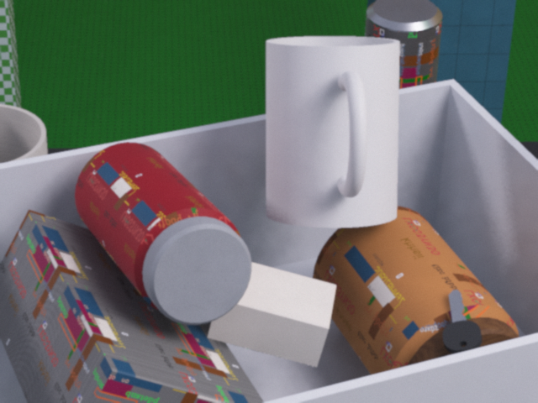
<question>Can you tell how far the box located at x=279, y=316 is from the camera? In meters, please. Number only.</question>
<answer>0.813</answer>
<question>Tell me how far into the scene pixel x=1, y=213 sits, measured from the camera. In meters, please. Number only.</question>
<answer>0.899</answer>
<question>Say the depth of the key located at x=460, y=328. In meters, please. Number only.</question>
<answer>0.817</answer>
<question>Estimate depth: pixel x=396, y=169. In meters, please. Number only.</question>
<answer>0.876</answer>
